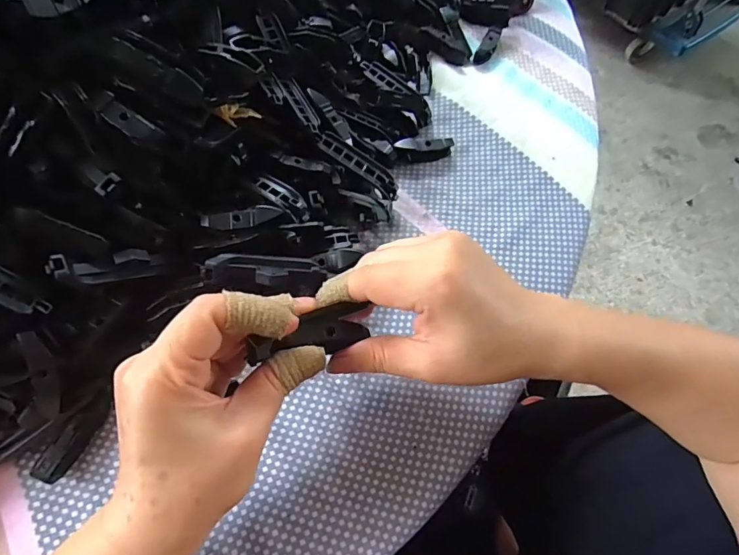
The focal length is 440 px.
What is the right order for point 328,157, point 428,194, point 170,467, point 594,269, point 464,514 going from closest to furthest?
point 170,467
point 328,157
point 428,194
point 464,514
point 594,269

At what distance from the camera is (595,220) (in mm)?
1356

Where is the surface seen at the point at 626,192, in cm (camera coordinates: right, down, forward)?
(83.0, -27.3, 143.3)

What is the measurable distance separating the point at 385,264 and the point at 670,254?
141.3 cm

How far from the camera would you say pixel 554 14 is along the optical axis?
0.476 meters

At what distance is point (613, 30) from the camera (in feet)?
5.571

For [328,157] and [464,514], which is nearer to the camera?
[328,157]

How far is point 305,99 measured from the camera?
0.328 m

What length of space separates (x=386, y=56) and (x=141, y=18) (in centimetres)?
21.1

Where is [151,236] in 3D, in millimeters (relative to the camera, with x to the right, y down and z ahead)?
(-136, -25, 274)

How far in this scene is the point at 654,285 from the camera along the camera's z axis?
1.270 meters

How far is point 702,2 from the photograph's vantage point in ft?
5.083

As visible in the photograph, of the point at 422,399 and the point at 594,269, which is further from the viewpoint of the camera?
the point at 594,269

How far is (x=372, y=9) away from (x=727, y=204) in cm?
150.9

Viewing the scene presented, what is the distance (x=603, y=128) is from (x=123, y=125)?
68.46 inches

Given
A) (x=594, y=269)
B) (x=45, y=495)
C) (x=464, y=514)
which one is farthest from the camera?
(x=594, y=269)

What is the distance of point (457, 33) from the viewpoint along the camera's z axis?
42.8 centimetres

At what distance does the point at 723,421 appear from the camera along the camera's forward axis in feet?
0.845

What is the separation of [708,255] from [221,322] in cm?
156.9

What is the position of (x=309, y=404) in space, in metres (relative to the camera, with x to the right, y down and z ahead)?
(-0.038, 0.081, 0.279)

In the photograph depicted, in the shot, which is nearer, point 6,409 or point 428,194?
point 6,409

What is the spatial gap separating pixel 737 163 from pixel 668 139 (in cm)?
23.0

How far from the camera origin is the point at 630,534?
35.6 centimetres
